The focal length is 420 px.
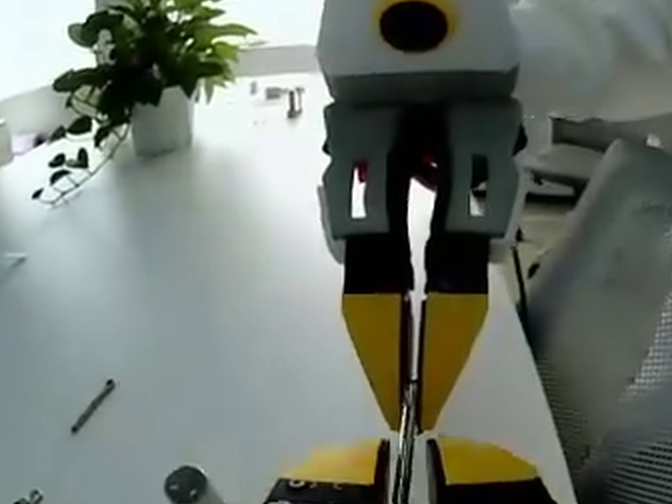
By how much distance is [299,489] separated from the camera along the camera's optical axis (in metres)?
0.083

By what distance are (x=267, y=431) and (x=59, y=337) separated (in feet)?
0.733

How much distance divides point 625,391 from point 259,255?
1.114 ft

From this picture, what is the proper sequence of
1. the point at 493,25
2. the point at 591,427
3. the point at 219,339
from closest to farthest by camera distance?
the point at 493,25, the point at 591,427, the point at 219,339

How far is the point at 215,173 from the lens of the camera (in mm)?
651

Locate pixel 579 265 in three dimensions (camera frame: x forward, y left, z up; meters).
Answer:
(0.276, -0.178, -0.010)

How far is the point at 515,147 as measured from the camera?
0.151 m

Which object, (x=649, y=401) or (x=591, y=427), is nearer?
(x=649, y=401)

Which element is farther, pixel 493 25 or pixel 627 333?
pixel 627 333

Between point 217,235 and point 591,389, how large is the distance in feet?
1.287

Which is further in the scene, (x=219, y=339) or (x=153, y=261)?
(x=153, y=261)

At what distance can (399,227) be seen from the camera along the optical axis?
0.505 ft

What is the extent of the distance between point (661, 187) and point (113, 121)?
0.777 m

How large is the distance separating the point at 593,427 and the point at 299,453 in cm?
18.3

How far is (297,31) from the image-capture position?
2.233 metres

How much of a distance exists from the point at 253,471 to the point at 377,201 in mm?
165

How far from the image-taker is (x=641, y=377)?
0.201m

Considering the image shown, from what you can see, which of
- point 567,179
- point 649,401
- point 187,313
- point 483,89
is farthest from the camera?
point 567,179

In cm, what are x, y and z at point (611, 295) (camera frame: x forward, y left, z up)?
(24.6, -18.8, -3.0)

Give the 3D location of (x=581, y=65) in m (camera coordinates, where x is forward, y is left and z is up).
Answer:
(0.198, -0.138, 0.111)

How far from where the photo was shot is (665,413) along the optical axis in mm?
171

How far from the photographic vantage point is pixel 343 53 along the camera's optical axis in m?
0.142

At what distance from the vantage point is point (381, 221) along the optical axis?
0.494 feet
